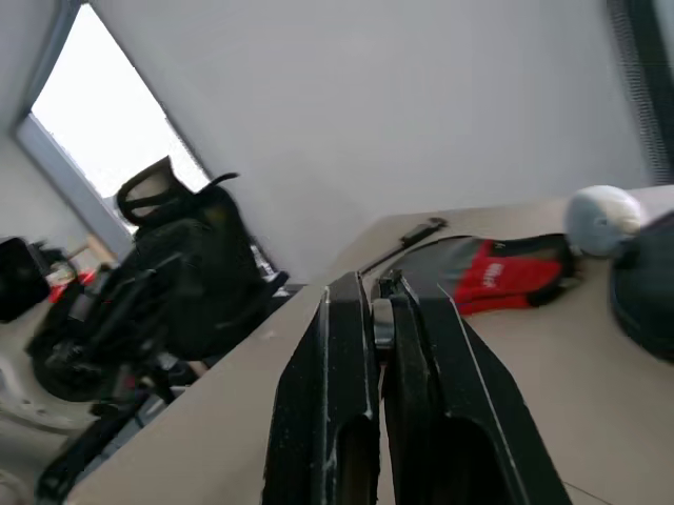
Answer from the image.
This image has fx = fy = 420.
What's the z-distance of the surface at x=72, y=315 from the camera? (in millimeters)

199 millimeters

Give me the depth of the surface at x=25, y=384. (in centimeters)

19.0 centimeters

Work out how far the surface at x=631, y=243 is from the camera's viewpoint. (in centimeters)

38.5 centimeters

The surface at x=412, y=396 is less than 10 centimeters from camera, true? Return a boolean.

True

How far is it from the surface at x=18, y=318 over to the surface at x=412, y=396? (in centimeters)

20.8 centimeters

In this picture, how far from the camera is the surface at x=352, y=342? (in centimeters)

6.8 centimeters

